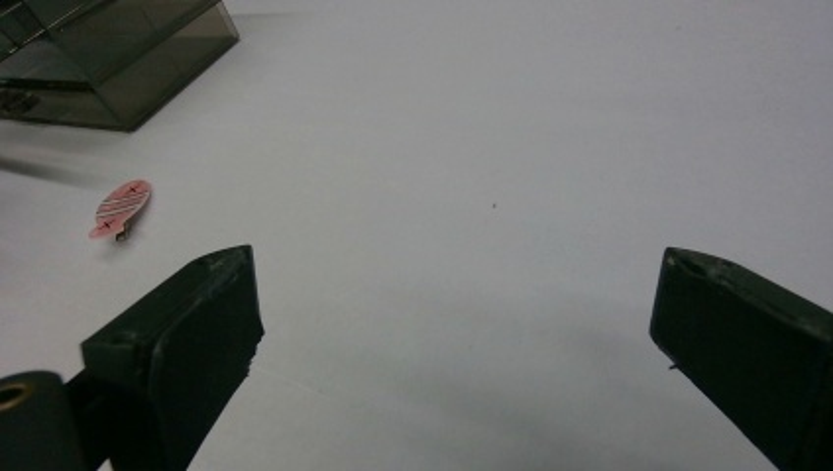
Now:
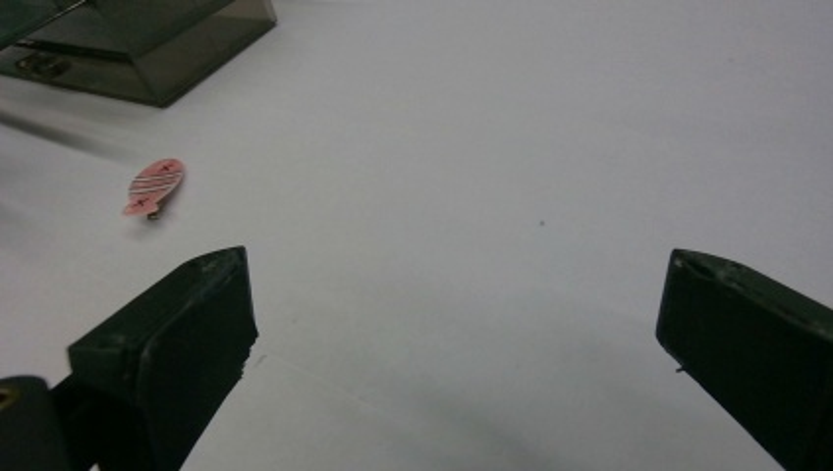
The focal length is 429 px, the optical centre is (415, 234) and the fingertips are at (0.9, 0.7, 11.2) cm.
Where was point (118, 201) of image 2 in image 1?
[86, 225]
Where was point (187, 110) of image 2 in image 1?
[154, 132]
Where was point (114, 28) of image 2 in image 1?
[73, 58]
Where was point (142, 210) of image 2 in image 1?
[108, 232]
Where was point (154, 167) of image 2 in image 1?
[121, 189]
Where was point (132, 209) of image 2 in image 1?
[99, 231]
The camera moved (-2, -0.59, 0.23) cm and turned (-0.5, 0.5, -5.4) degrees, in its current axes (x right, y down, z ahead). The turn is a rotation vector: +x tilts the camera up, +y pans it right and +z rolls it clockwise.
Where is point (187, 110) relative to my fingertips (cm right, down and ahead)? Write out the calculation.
Same point in image 1: (154, 132)
Lens distortion: small
Without the rotation = (154, 132) rotated by (0.5, -0.5, 5.4) degrees = (159, 103)
Shift in x = 159 - 187 = -28 px
Pixels from centre = 159 - 415 = -256 px
Depth = (focal length × move right - pixels from centre × move ahead) / shift = (429 × (-2) - (-256) × 0.23) / (-28) = (-858 - (-58.88)) / (-28) = -799.12 / (-28) = 28.5 cm
Right of the camera ≈ -15.3 cm
Down from the camera ≈ -8.3 cm
Offset = (right, down, depth) - fingertips = (-15.3, -8.3, 28.5) - (0.9, 0.7, 11.2) = (-16.2, -9.0, 17.3) cm
Between the fingers? no
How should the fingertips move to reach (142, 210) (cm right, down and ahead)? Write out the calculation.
Same point in image 1: (108, 232)
Lens distortion: small
Without the rotation = (108, 232) rotated by (0.5, -0.5, 5.4) degrees = (104, 199)
Shift in x = 104 - 142 = -38 px
Pixels from centre = 104 - 415 = -311 px
Depth = (focal length × move right - pixels from centre × move ahead) / shift = (429 × (-2) - (-311) × 0.23) / (-38) = (-858 - (-71.53)) / (-38) = -786.47 / (-38) = 20.7 cm
Right of the camera = (x - centre x) × depth / focal length = (142 - 415) × 20.7 / 429 = -13.2 cm
Down from the camera = (y - centre y) × depth / focal length = (210 - 234) × 20.7 / 429 = -1.2 cm
Offset = (right, down, depth) - fingertips = (-13.2, -1.2, 20.7) - (0.9, 0.7, 11.2) = (-14.1, -1.9, 9.5) cm
Between the fingers? no
